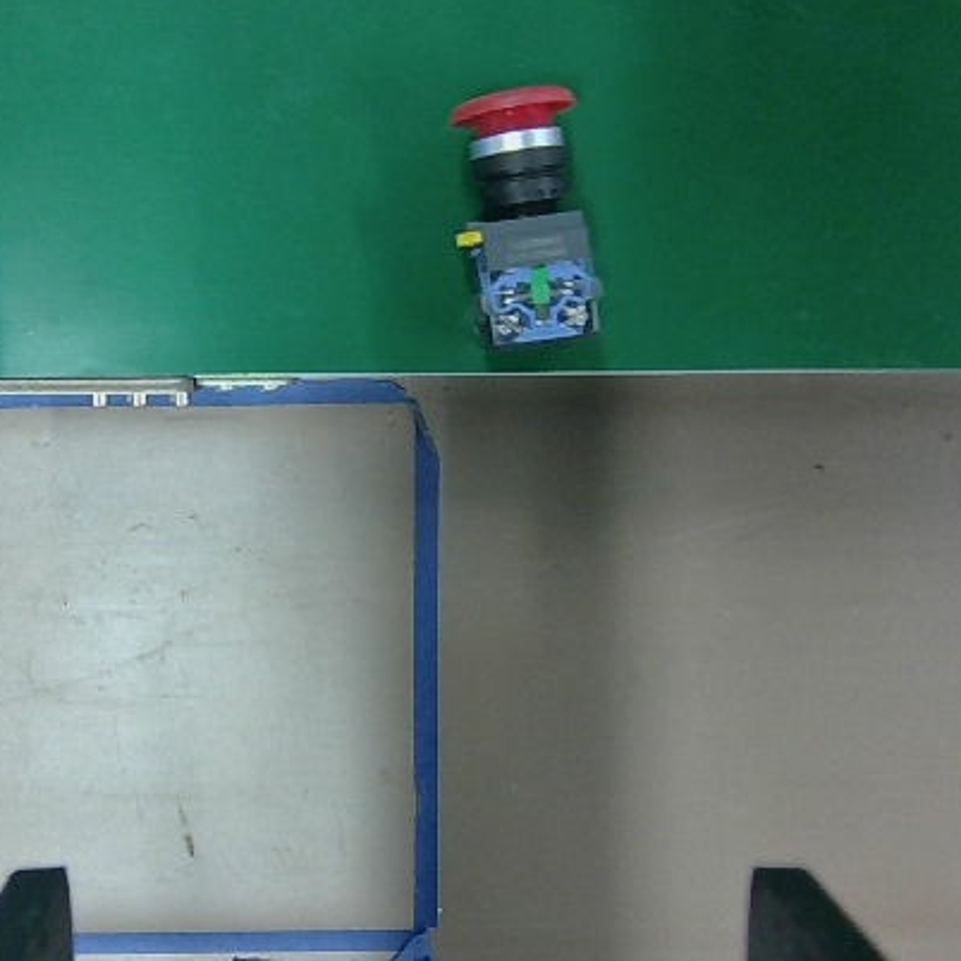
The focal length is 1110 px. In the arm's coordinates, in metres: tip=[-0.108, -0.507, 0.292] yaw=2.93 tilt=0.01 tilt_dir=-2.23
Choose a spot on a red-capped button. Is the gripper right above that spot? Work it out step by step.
Red-capped button: at (531, 106)
Spot straight below the gripper: (365, 557)
Gap right in the image ≈ 0.052 m
Gap up in the image ≈ 0.158 m
Image right, in the arm's axes = (cos(yaw), sin(yaw)) = (cos(2.93), sin(2.93)) = (-0.978, 0.210)
Image up, in the arm's axes = (-sin(yaw), cos(yaw)) = (-0.210, -0.978)
Move = gap right × image right + gap up × image up = 0.052 × (-0.978, 0.210) + 0.158 × (-0.210, -0.978) = (-0.084, -0.144) m
New position = tip + move = (-0.108, -0.507) + (-0.084, -0.144) = (-0.192, -0.651) m
Distance to move = √((-0.084)² + (-0.144)²) = 0.167 m
Lined up (within 0.02 m)? 0.167 ≥ 0.02, so no
